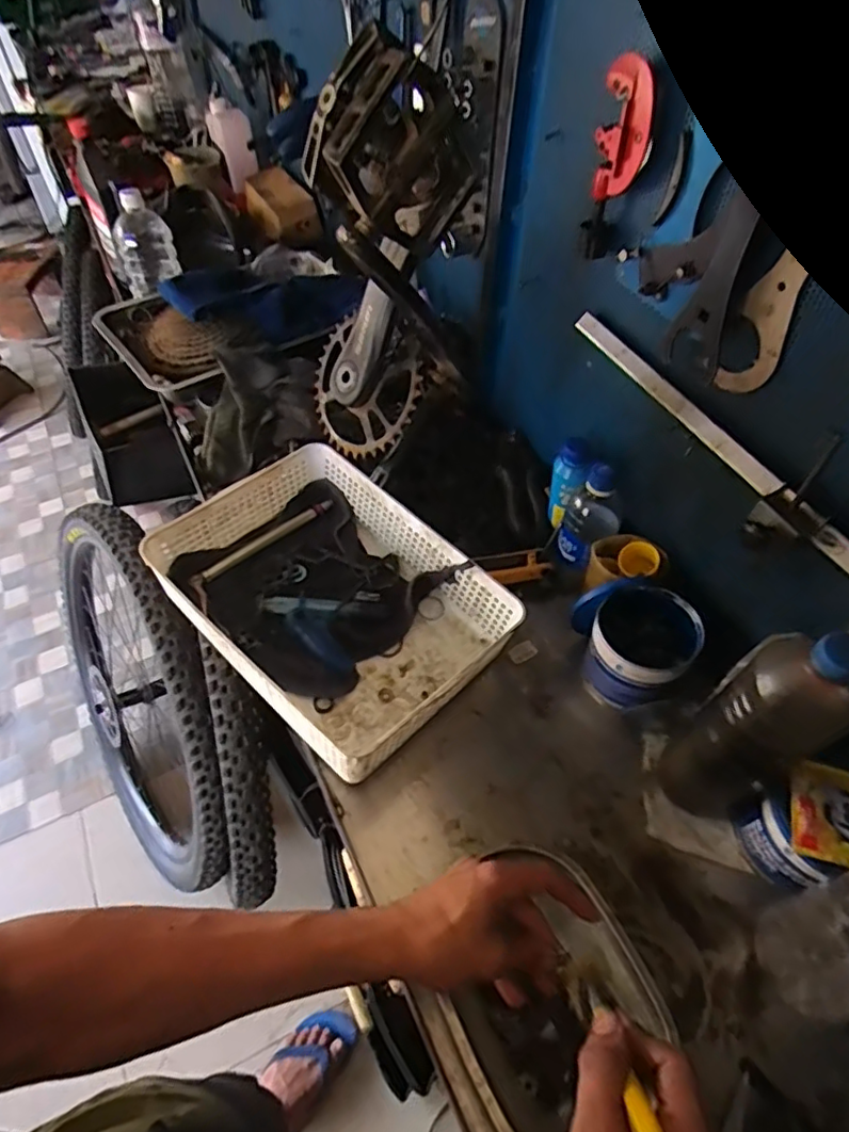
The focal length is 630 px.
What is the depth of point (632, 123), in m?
0.510
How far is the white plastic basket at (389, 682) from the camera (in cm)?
68.5
